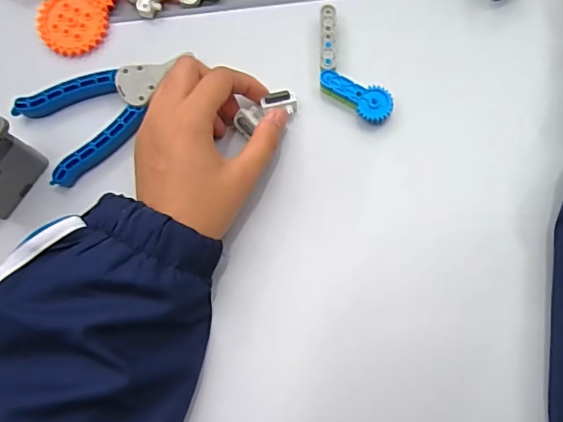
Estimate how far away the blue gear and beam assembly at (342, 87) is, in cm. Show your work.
Endpoints: (320, 11), (389, 118)
True size ≈ 9.2 cm
Size in pixels = √((389 - 320)² + (118 - 11)²) = 127 px
Focal length ≈ 460 px
Distance = focal length × true size / size in pixels = 460 × 9.2 / 127 = 33.3 cm
